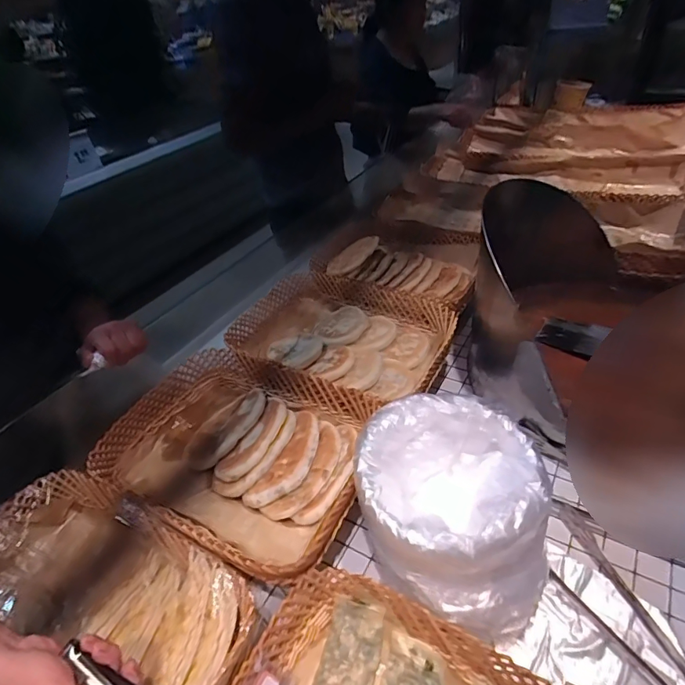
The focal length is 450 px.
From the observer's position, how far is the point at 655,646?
527 millimetres

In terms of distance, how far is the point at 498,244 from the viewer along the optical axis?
1.061 metres

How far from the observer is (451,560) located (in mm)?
472

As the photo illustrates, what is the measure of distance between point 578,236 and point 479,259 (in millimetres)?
285

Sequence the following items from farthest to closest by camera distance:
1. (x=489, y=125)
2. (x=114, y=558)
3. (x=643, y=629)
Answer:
(x=489, y=125) → (x=114, y=558) → (x=643, y=629)

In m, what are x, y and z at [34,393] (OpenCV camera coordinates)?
(-0.448, 0.074, 0.652)

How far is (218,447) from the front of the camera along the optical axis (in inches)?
28.63

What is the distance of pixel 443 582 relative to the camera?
0.509 metres

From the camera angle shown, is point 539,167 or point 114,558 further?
point 539,167

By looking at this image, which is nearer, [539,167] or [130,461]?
[130,461]

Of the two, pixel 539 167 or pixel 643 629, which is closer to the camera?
pixel 643 629

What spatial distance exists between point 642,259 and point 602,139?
32.26 inches

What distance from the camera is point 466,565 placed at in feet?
1.550

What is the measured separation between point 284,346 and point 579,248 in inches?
29.11

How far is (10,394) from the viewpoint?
0.626 meters

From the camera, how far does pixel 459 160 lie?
166.0 cm

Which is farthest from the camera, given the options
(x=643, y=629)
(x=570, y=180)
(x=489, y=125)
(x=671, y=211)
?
(x=489, y=125)

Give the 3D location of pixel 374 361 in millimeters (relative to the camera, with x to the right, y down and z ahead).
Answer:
(60, 36, 850)

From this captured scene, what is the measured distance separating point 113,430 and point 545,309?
86.8 cm

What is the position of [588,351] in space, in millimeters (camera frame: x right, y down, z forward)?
(468, 17, 851)

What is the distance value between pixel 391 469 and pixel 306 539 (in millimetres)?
154

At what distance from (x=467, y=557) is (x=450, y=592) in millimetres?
77

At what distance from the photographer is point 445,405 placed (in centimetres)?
60.1
